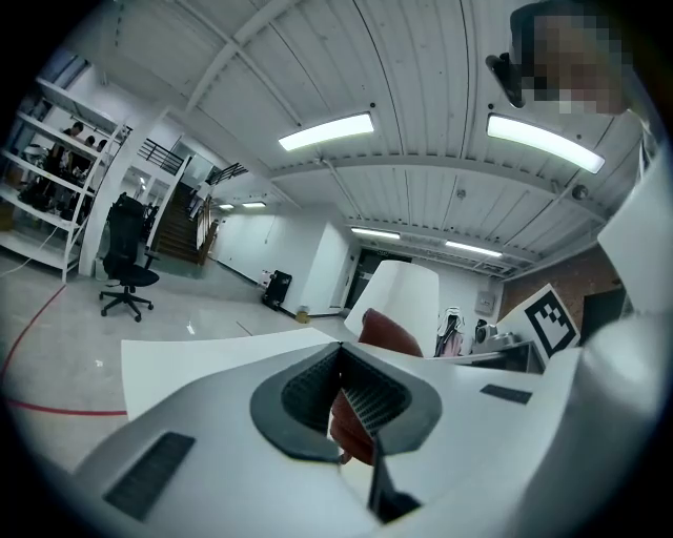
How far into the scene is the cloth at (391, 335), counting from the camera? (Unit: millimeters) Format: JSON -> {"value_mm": 145}
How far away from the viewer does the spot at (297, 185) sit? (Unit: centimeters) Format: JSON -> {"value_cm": 319.7}
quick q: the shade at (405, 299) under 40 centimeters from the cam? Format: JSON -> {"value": true}
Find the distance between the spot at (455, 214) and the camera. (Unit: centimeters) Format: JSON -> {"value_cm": 240.1}
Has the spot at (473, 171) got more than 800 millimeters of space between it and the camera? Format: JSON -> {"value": true}
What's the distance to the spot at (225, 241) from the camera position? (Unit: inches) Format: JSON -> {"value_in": 199.8}
